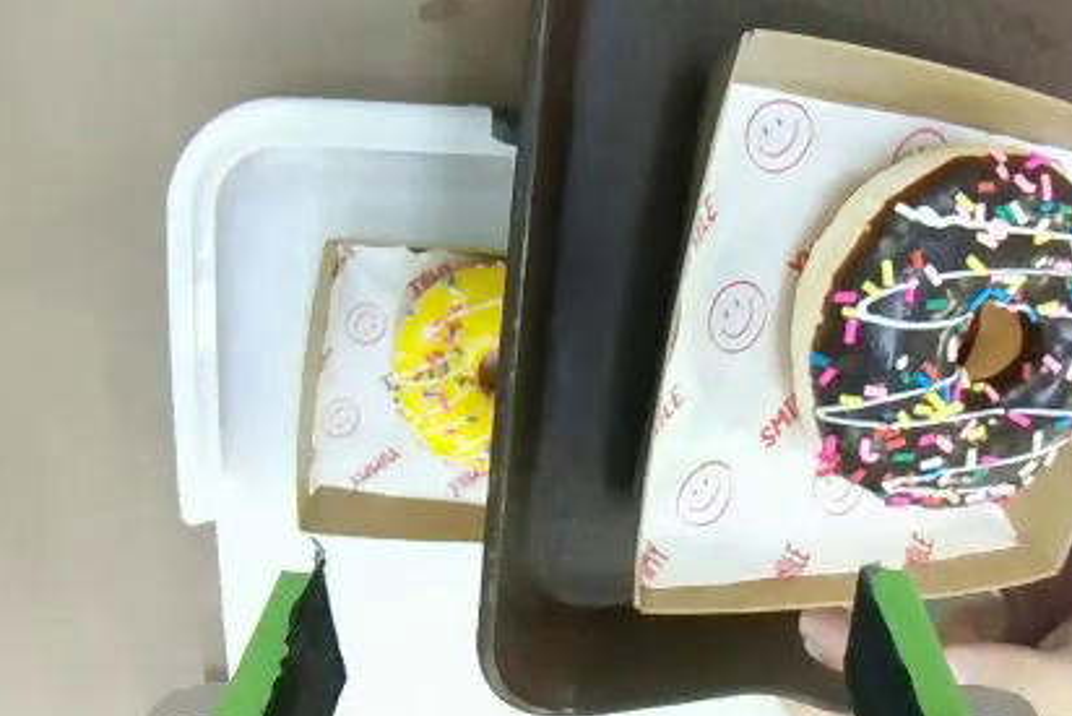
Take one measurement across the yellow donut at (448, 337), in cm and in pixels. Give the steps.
Actual size ≈ 7.8 cm
Edges: (438, 453), (453, 271)
Size in pixels = √((453 - 438)² + (453 - 271)²) = 183 px
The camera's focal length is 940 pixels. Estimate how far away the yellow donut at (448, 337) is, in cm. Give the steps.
Distance from the camera = focal length · actual size / size in pixels = 940 · 7.8 / 183 = 40.1 cm
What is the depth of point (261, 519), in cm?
40.9
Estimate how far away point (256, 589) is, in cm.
41.4
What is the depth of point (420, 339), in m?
0.375
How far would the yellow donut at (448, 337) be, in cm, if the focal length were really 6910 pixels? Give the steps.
Distance from the camera = focal length · actual size / size in pixels = 6910 · 7.8 / 183 = 294.5 cm
